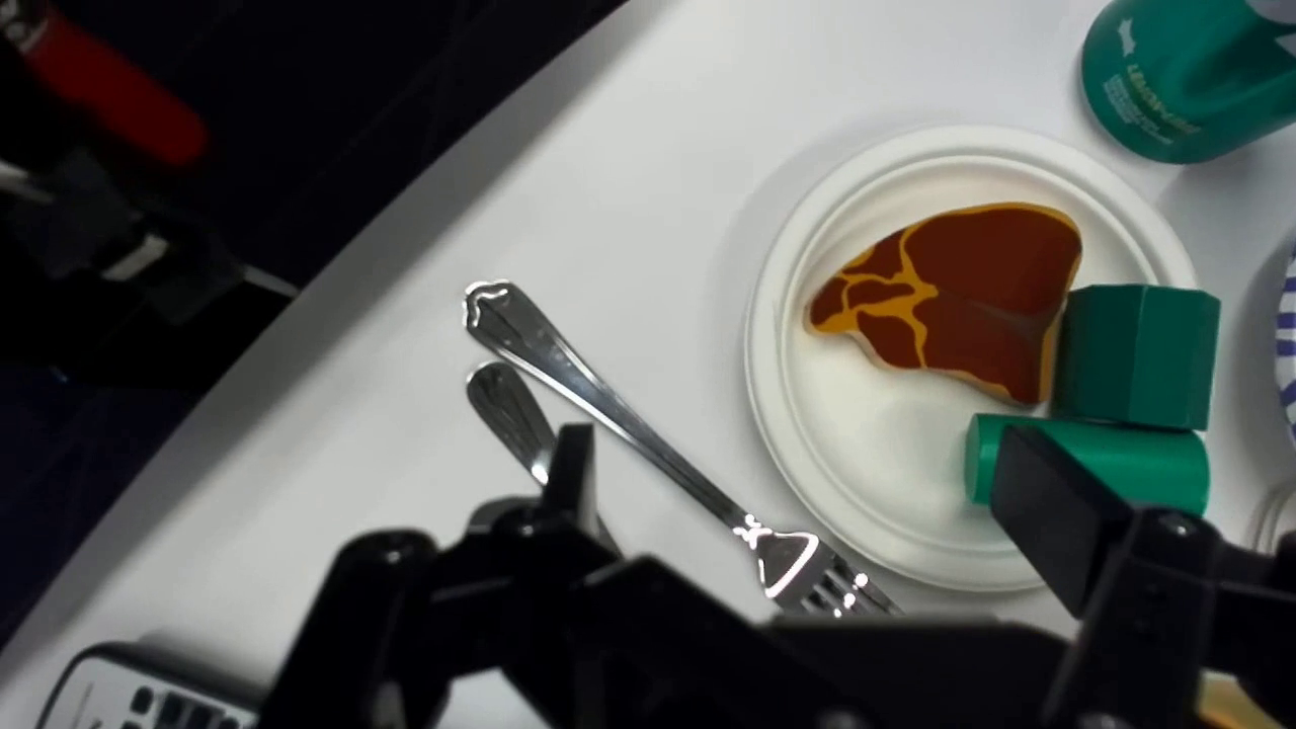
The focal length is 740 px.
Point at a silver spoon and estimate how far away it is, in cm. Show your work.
Location: (501, 398)
Edges: (496, 437), (538, 407)
Apparent span = √((538 − 496)² + (437 − 407)²) = 52 px
Actual span ≈ 1.7 cm
Depth = focal length × actual span ÷ apparent span = 740 × 1.7 ÷ 52 = 24.2 cm
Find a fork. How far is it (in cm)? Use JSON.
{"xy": [812, 583], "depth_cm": 24.8}
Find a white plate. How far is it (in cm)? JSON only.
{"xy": [862, 423], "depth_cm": 25.1}
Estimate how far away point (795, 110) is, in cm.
26.0
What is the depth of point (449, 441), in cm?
24.9
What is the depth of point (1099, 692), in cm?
7.3
